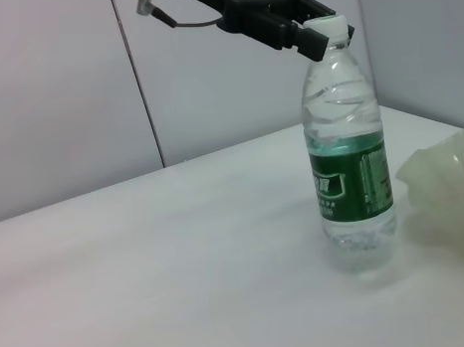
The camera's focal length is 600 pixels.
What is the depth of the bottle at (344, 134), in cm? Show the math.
Real size ≈ 21.4 cm
Edge pixels: (325, 18), (366, 268)
Size in pixels = sqrt((366 - 325)^2 + (268 - 18)^2) = 253 px
Distance = focal length * real size / size in pixels = 600 * 21.4 / 253 = 50.8 cm
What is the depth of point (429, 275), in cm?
48.4
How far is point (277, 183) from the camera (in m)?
0.738
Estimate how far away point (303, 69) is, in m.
0.969
